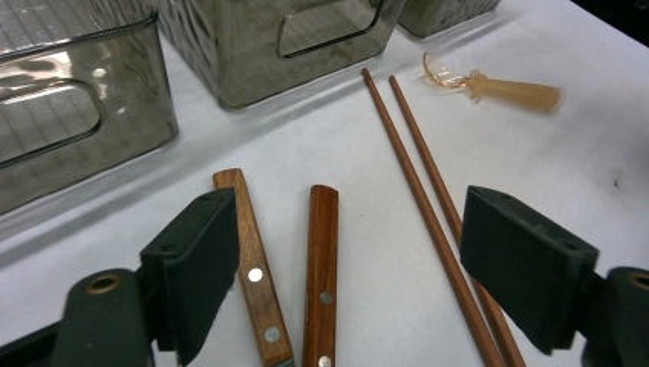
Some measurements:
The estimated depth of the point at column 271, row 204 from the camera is 18 cm.
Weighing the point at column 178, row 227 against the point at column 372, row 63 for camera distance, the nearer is the point at column 178, row 227.
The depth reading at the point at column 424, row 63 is 28 cm.
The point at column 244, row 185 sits 17 cm from the camera.
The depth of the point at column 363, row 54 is 25 cm.
